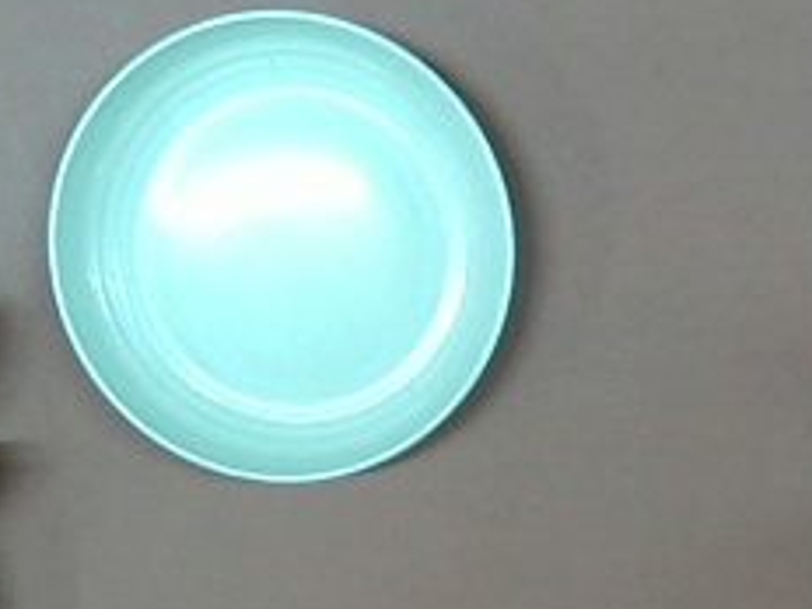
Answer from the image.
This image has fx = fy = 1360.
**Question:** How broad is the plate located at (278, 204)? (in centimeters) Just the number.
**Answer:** 19.6

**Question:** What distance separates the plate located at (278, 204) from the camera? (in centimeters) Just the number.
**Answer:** 58.7

